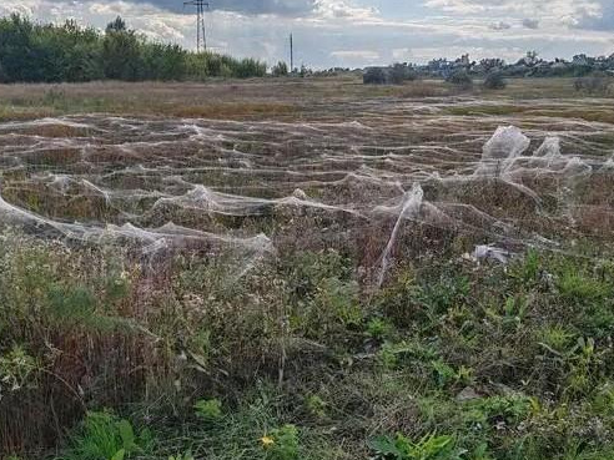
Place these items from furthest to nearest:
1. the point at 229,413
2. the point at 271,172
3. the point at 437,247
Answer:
the point at 271,172
the point at 437,247
the point at 229,413

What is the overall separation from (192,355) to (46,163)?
7.49 m

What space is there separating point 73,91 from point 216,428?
26330 millimetres

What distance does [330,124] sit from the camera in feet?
47.0

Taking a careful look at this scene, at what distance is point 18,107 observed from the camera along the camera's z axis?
1956 centimetres

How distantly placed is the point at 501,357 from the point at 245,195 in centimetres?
458

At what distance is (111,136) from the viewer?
40.8 feet

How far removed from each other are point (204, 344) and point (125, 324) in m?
0.42

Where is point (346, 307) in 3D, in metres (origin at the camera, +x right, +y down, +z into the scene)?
(0.26, 0.51, 4.11)

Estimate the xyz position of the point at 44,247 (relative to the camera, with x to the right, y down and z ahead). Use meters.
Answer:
(-1.49, 0.10, 3.60)

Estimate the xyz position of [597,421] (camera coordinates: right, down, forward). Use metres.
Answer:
(1.37, 0.91, 2.96)

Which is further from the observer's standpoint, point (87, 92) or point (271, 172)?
point (87, 92)

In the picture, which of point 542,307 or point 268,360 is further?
point 542,307

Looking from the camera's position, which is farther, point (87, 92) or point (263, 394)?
point (87, 92)

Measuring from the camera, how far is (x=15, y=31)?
50892 mm

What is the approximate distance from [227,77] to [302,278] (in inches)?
2077

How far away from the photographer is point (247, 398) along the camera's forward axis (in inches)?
127

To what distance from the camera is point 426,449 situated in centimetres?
278

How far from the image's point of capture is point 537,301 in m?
4.22

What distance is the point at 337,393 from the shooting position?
132 inches

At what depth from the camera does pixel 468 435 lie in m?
2.95

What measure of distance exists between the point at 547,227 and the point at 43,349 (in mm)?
4723

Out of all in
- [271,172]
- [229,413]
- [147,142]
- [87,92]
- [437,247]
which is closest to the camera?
[229,413]
